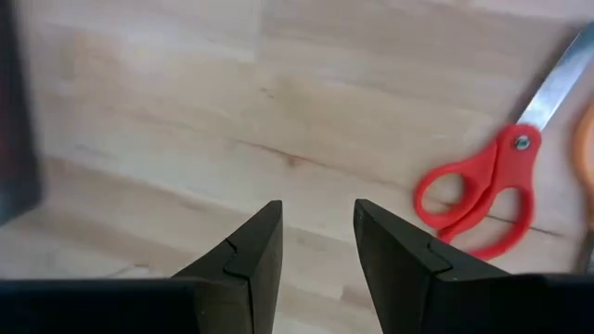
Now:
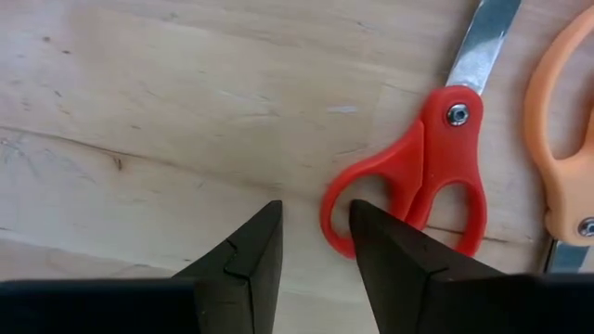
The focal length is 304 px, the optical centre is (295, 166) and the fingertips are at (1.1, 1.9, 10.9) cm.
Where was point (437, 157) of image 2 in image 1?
[503, 168]
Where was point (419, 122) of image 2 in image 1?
[494, 144]
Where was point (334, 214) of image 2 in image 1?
[423, 199]
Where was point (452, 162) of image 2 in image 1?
[513, 174]
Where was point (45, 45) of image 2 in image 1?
[261, 92]
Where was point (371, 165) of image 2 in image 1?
[456, 170]
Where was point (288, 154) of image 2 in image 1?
[397, 160]
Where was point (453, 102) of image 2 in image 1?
[519, 134]
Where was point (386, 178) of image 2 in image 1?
[464, 178]
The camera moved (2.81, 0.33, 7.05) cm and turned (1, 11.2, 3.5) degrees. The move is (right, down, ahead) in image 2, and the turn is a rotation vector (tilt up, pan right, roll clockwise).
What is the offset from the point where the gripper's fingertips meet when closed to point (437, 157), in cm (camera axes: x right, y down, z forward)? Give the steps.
Match in image 1: (503, 168)
Lens distortion: small, but the shift is too small to rely on once the turn is undone
Estimated depth ≈ 10.2 cm
Right of the camera = (x - centre x) * depth / focal length = (437 - 295) * 10.2 / 304 = 4.8 cm
Down from the camera = (y - centre y) * depth / focal length = (157 - 166) * 10.2 / 304 = -0.3 cm
From the fingertips = (right, down, depth) - fingertips = (4.8, -0.3, 10.2) - (1.1, 1.9, 10.9) = (3.7, -2.2, -0.7) cm
If I closed now, would that point be between the fingertips? no
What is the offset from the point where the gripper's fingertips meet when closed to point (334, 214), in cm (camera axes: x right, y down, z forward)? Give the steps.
Match in image 1: (423, 199)
Lens distortion: small, but the shift is too small to rely on once the turn is undone
Estimated depth ≈ 11.4 cm
Right of the camera = (x - centre x) * depth / focal length = (334 - 295) * 11.4 / 304 = 1.5 cm
Down from the camera = (y - centre y) * depth / focal length = (214 - 166) * 11.4 / 304 = 1.8 cm
From the fingertips = (right, down, depth) - fingertips = (1.5, 1.8, 11.4) - (1.1, 1.9, 10.9) = (0.4, -0.1, 0.5) cm
If I closed now, would that point be between the fingertips? yes
